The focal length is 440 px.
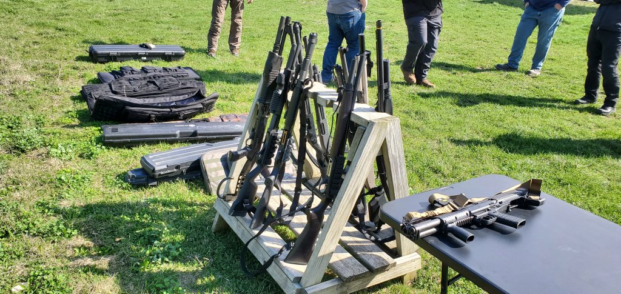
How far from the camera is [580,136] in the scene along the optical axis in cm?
691

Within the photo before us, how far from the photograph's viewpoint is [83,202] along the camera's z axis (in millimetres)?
4570

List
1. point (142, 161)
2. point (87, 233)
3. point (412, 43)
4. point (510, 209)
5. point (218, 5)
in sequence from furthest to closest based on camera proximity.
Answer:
point (218, 5) > point (412, 43) > point (142, 161) > point (87, 233) > point (510, 209)

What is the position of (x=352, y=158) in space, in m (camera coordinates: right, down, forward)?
(0.29, 0.08, 3.13)

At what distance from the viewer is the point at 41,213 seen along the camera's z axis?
4332mm

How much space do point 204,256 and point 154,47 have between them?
7.16 metres

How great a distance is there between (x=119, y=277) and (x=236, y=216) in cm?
104

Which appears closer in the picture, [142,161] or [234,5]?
[142,161]

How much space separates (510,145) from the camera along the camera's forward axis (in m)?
6.49

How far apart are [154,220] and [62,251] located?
32.6 inches

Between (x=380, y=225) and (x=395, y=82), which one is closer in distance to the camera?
(x=380, y=225)

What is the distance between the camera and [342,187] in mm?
2998

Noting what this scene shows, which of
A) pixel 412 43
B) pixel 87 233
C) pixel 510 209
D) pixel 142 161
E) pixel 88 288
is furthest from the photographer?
pixel 412 43

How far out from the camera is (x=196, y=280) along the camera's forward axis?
3.62 meters

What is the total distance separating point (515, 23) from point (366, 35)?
6.43m

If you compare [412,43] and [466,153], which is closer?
[466,153]

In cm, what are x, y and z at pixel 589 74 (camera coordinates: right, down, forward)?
(530, -138, 838)

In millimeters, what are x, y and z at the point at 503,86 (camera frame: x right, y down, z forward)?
(4138, -1286, 9438)

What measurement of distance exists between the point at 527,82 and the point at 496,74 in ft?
2.57

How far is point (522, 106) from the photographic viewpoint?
27.1ft

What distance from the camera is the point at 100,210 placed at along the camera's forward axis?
4.46 metres

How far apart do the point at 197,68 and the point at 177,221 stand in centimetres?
592

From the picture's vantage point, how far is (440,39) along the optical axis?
14273 millimetres
